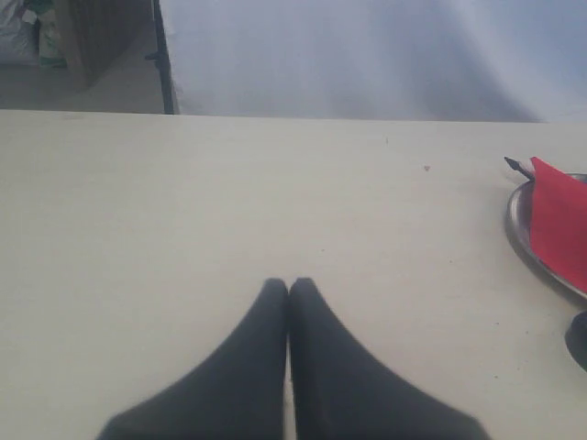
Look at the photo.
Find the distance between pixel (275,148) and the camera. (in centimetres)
It's 59.0 cm away.

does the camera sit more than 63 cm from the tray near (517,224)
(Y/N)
N.

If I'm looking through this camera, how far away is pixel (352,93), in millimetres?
Roughly 824 mm.

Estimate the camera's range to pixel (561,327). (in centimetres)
Estimated at 35.5 cm.

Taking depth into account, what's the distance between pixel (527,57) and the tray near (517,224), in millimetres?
455 mm or so.

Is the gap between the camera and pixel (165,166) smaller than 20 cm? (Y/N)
N.

